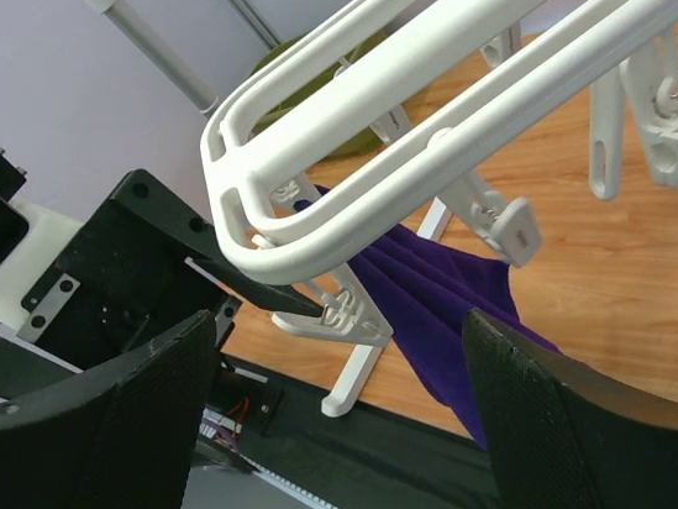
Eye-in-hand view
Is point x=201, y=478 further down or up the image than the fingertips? Point x=201, y=478 is further down in the image.
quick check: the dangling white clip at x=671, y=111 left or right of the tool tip Should be right.
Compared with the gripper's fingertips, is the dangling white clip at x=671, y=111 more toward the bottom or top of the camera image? The dangling white clip at x=671, y=111 is closer to the top edge than the gripper's fingertips.
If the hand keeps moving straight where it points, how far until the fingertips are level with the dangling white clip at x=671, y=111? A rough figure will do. 4 inches forward.
